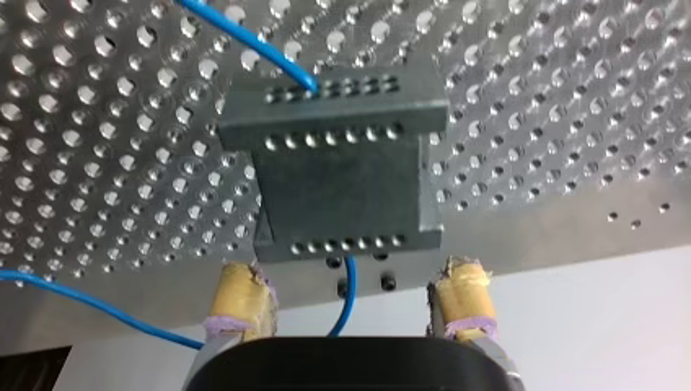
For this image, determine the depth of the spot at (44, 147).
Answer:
About 246 millimetres.
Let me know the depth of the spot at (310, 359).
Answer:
It's 84 millimetres away.
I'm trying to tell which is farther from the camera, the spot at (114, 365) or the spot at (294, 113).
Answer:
That would be the spot at (114, 365).
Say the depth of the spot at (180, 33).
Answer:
Estimated at 211 millimetres.
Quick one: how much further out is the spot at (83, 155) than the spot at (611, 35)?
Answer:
Roughly 33 millimetres.
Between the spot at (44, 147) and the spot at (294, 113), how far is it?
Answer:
About 216 millimetres apart.
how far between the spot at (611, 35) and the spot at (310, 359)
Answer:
Around 208 millimetres, point to point.
